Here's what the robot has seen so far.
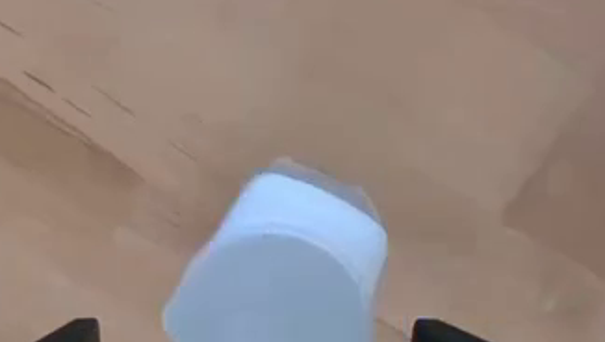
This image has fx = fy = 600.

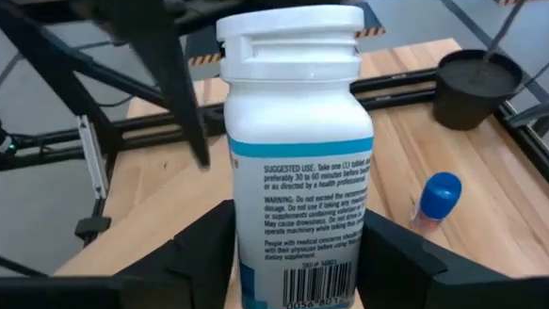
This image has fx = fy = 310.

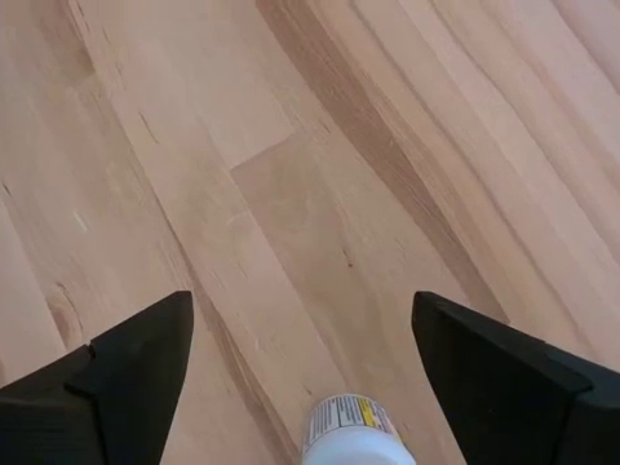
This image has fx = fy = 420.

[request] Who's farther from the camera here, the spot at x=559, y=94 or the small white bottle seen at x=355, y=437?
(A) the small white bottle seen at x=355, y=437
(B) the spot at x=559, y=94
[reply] B
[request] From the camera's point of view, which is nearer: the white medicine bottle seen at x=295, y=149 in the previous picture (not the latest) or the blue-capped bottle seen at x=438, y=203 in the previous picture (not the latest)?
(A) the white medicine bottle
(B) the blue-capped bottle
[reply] A
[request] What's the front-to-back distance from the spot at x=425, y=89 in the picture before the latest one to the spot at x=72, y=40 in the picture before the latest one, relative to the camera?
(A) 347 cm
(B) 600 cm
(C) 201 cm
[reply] C
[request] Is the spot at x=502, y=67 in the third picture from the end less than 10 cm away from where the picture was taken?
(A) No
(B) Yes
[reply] A
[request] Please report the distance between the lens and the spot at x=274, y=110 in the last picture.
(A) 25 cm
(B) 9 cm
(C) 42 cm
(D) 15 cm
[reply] A
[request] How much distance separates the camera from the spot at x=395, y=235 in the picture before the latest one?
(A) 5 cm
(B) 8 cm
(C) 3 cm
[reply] B
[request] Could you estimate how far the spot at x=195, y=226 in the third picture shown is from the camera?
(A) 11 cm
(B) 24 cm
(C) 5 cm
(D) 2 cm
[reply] B
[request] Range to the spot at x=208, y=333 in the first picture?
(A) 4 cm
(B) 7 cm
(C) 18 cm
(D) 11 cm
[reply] D
